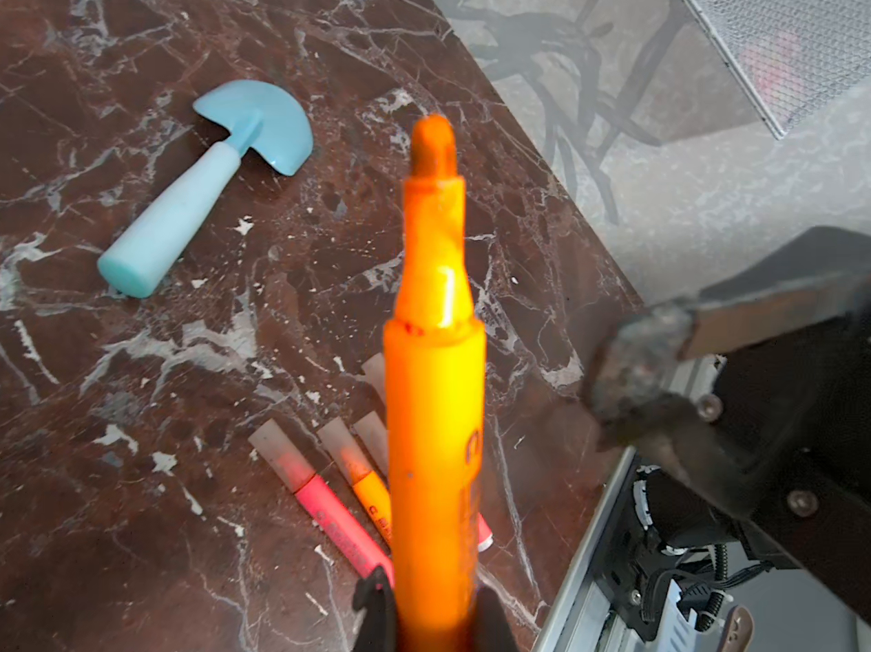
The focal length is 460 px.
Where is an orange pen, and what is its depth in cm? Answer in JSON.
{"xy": [434, 331], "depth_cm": 6.2}
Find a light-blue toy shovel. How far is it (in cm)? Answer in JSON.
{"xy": [264, 119], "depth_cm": 30.8}
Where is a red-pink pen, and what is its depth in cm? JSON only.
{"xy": [273, 446], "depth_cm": 23.8}
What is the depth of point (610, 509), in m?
0.39
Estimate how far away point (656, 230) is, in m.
0.61
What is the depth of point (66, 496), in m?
0.19
